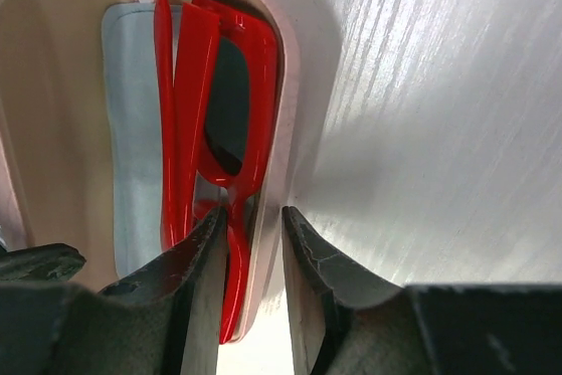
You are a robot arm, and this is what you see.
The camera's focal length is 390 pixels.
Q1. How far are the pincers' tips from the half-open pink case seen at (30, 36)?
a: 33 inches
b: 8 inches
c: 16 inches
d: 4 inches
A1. d: 4 inches

